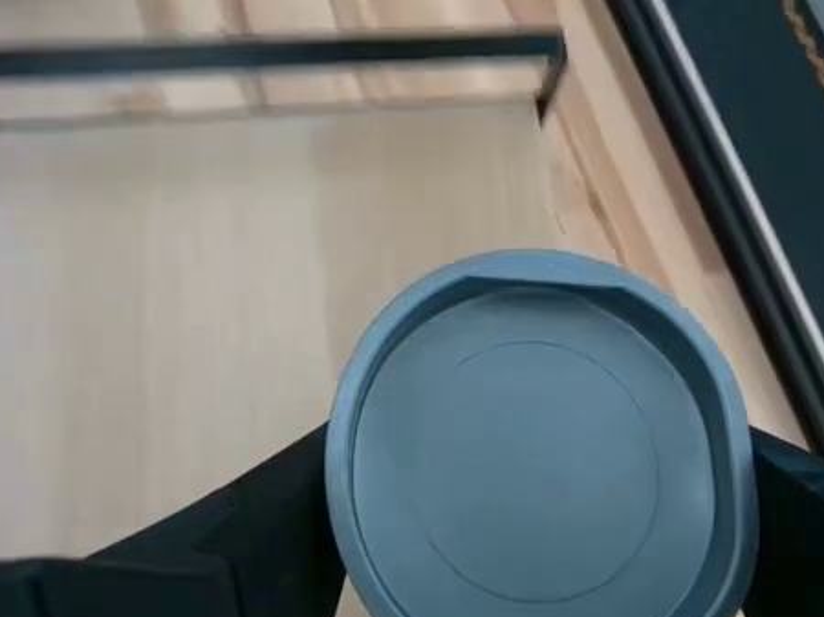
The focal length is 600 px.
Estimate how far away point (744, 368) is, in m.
0.362
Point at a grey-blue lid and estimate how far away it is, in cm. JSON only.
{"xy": [542, 486], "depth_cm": 8.9}
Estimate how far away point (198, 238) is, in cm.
19.3
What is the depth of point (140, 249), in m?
0.190
